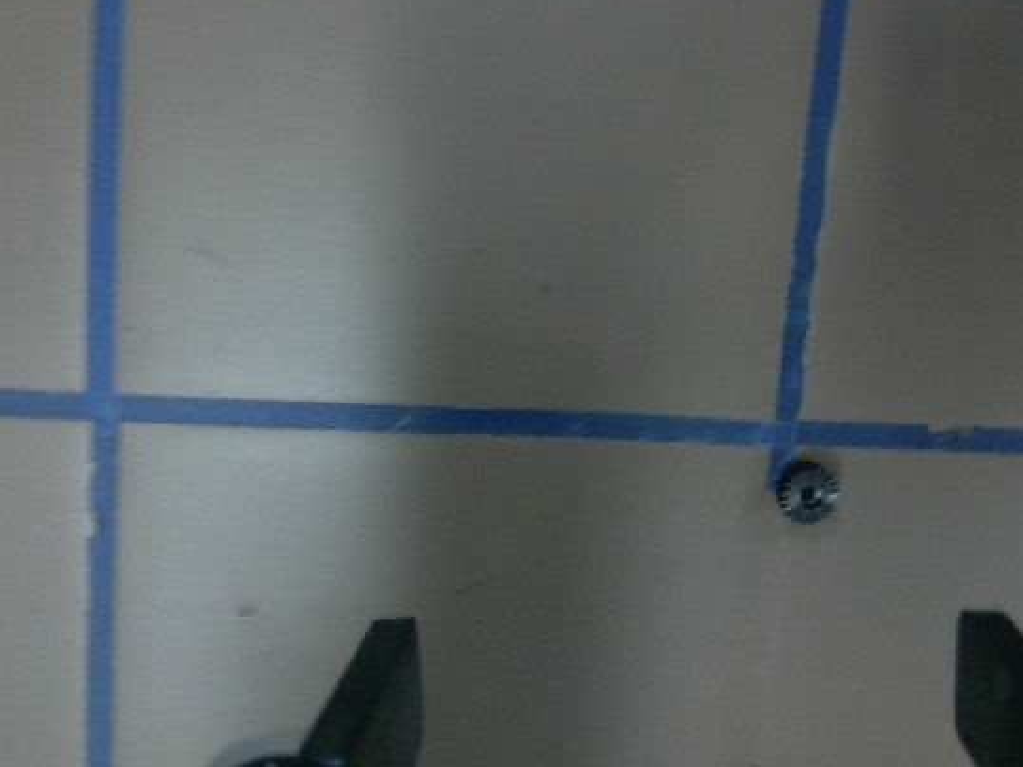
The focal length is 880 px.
Is the small dark toothed bearing gear at (809, 491)'s width under 5 centimetres? yes
Depth to the small dark toothed bearing gear at (809, 491), please. (in centimetres) 32.5
